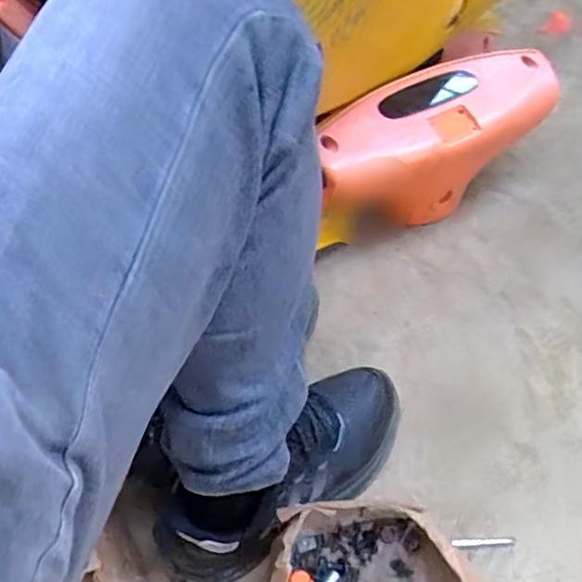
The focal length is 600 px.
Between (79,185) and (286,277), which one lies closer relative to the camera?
(79,185)

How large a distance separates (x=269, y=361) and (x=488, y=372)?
1.086 ft

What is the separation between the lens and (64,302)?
23.8cm

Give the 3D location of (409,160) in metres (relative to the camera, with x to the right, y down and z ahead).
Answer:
(0.124, -0.137, 0.633)

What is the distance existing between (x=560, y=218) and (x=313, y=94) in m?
0.507

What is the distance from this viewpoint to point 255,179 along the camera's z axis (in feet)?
0.976

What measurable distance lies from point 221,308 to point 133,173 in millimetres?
112

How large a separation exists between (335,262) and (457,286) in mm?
142

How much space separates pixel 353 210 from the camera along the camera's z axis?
69.4 cm

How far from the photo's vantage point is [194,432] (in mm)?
421

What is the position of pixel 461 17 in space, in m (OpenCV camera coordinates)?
(0.189, -0.303, 0.667)

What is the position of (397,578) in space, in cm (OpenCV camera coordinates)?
(9.2, 24.9, 52.1)

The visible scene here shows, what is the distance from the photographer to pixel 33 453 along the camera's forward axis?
0.225 meters

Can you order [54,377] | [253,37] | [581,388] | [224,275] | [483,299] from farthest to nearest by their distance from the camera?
[483,299] > [581,388] > [224,275] > [253,37] > [54,377]

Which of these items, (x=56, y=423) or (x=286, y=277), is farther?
(x=286, y=277)

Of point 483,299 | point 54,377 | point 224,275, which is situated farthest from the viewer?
point 483,299

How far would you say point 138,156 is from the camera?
0.826ft

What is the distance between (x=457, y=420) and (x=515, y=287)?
177 millimetres

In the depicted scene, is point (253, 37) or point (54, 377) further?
point (253, 37)

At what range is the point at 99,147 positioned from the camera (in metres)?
0.248

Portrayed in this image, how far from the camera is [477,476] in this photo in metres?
0.570

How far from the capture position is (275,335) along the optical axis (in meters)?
0.380

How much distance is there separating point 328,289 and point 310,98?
0.383m
